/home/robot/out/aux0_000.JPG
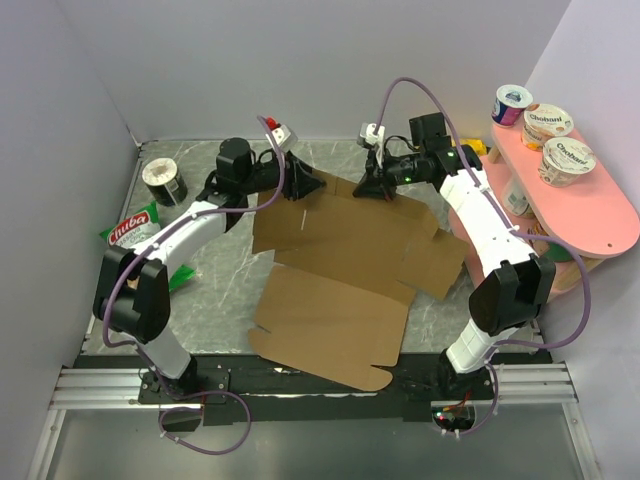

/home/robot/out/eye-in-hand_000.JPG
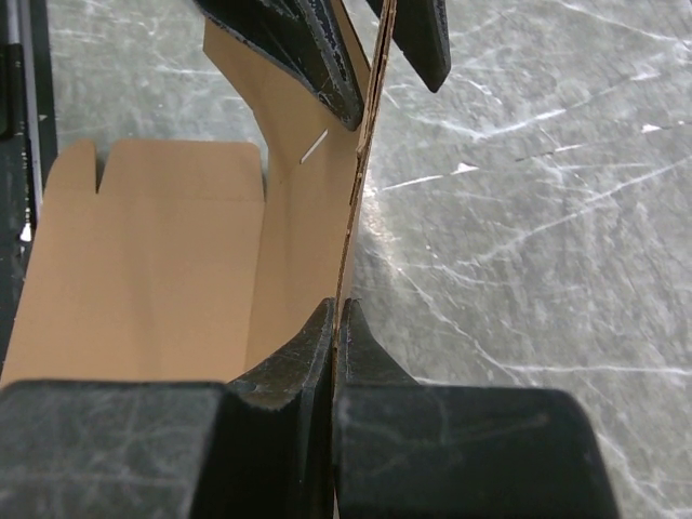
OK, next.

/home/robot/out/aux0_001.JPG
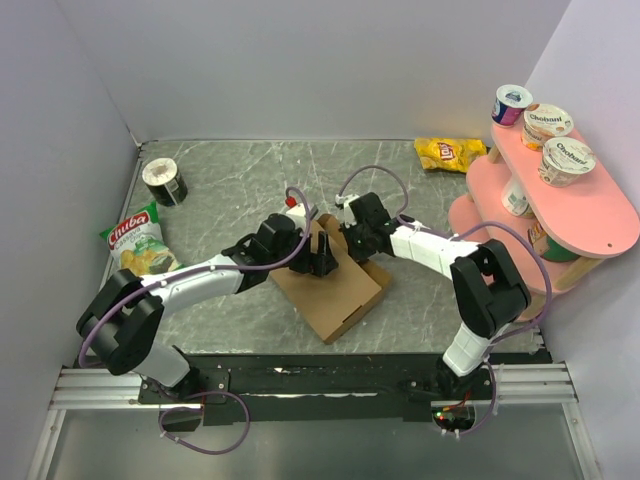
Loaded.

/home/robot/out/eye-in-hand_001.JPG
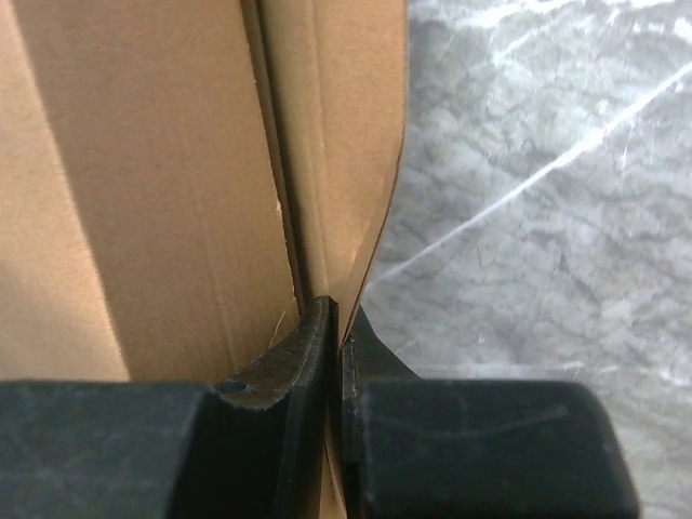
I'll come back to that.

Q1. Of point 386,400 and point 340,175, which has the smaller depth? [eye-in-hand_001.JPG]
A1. point 386,400

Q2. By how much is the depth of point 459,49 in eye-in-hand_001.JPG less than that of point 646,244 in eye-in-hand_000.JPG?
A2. 25.4cm

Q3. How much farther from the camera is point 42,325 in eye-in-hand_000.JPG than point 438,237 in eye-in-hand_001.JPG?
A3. 23.0cm

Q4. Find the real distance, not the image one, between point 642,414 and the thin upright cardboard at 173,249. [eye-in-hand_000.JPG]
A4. 46.5cm

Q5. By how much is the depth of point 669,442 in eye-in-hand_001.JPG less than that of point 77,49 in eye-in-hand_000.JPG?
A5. 28.5cm

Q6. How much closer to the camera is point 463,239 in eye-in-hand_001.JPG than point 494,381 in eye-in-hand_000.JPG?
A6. 21.4cm

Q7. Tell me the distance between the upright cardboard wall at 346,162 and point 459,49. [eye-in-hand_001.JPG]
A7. 7.4cm

